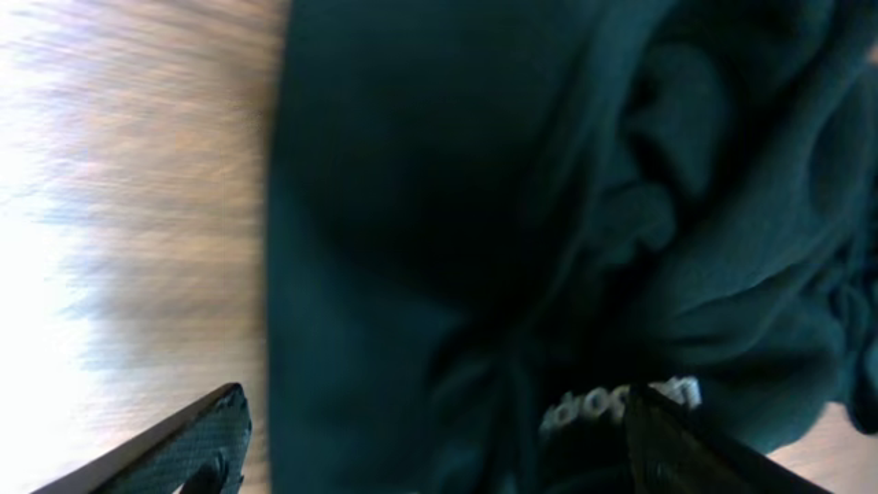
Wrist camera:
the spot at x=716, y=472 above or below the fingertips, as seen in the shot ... below
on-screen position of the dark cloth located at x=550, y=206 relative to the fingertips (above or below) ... above
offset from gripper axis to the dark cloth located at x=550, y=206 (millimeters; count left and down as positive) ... -33, -26
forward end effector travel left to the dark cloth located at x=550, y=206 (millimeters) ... 52
